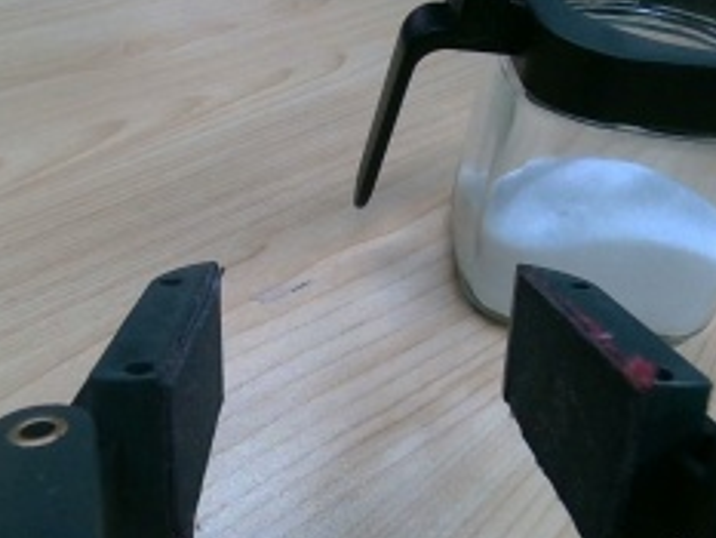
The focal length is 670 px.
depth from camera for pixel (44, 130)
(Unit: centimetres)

24.5 cm

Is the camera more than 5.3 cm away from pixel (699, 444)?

yep

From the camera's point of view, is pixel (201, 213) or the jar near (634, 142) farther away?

pixel (201, 213)

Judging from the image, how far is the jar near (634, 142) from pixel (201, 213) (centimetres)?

13.0 cm

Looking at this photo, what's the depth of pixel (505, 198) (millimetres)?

176 mm

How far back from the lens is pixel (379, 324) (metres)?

0.189 m

